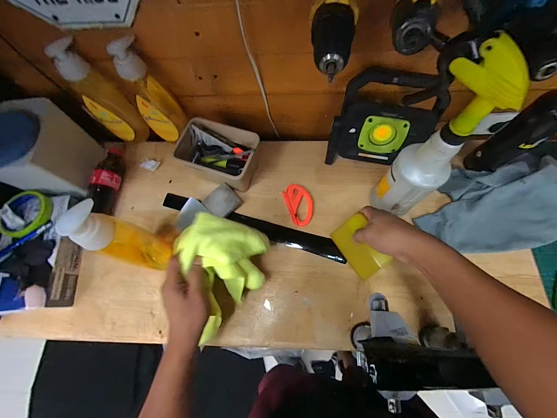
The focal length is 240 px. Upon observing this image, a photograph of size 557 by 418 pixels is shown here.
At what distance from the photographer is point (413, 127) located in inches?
18.08

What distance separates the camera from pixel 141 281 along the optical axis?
0.52m

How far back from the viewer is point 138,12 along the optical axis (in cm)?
37.5

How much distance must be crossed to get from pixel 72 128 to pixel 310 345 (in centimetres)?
71.8

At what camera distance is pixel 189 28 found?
1.316 ft

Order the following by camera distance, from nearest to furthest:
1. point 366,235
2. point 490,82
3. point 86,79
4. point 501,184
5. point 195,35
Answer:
1. point 490,82
2. point 366,235
3. point 195,35
4. point 86,79
5. point 501,184

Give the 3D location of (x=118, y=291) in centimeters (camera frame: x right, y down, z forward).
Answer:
(-32.8, 17.0, 50.0)

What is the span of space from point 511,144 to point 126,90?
2.463 feet

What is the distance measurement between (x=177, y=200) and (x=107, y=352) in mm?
1296

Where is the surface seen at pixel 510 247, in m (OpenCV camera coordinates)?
(0.459, 0.076, 0.484)

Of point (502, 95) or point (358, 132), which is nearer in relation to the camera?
point (502, 95)

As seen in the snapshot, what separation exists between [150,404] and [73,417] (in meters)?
1.53

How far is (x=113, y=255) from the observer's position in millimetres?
456

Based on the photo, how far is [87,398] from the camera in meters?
1.29

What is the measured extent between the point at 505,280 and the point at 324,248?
355mm

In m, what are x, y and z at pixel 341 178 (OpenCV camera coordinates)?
(0.144, -0.070, 0.561)

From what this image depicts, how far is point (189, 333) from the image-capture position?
34.0 cm

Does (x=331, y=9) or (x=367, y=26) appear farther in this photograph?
(x=367, y=26)

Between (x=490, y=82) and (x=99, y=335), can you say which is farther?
(x=99, y=335)

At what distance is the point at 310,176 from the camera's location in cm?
57.3

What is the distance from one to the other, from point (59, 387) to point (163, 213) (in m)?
1.36

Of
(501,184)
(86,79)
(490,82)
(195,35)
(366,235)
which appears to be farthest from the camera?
(501,184)

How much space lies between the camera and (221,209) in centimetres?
51.8
